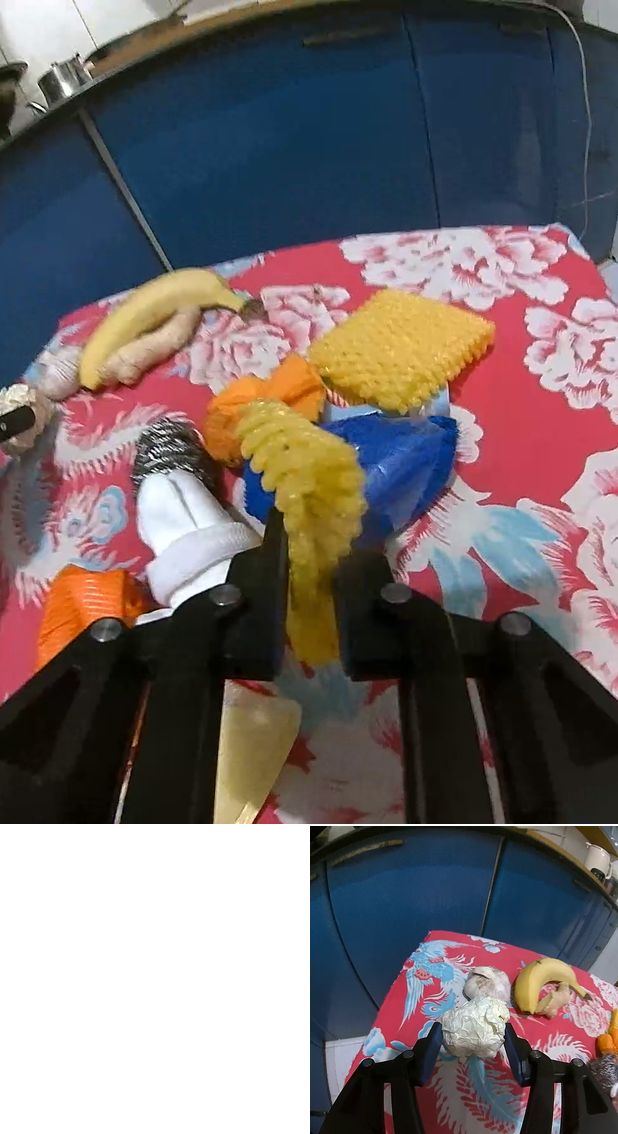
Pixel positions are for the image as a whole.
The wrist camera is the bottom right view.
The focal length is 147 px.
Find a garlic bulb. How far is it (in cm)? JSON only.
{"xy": [487, 984], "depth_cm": 15.5}
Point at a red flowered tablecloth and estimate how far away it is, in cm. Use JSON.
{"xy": [567, 1035], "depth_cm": 16.2}
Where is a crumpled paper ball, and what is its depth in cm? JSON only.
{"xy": [474, 1027], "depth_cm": 10.5}
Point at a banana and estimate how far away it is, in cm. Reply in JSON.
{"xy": [538, 982], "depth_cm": 17.5}
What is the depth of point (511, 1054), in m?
0.089
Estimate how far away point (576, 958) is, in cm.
75.1
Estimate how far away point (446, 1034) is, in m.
0.112
